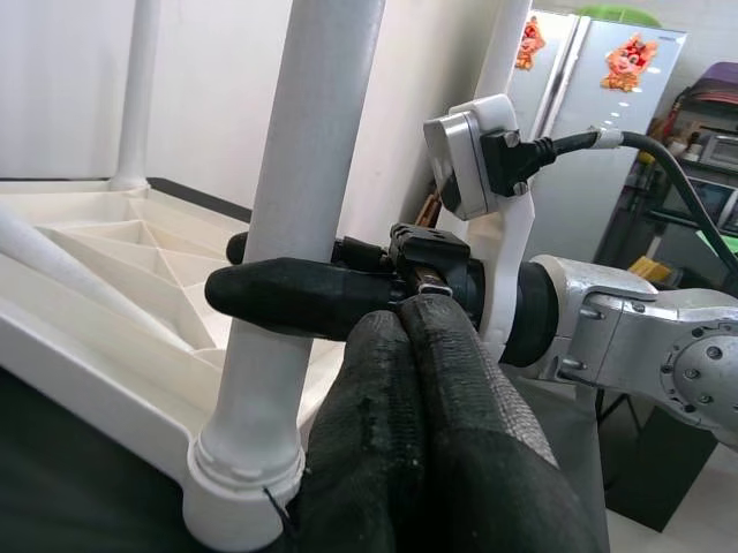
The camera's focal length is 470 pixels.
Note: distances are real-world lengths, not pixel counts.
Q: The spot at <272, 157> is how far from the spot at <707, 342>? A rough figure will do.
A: Roughly 184 mm.
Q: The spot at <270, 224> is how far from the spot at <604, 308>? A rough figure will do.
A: Roughly 137 mm.
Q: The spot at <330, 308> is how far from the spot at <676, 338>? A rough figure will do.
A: Roughly 144 mm.
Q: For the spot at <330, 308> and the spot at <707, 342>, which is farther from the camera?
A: the spot at <707, 342>
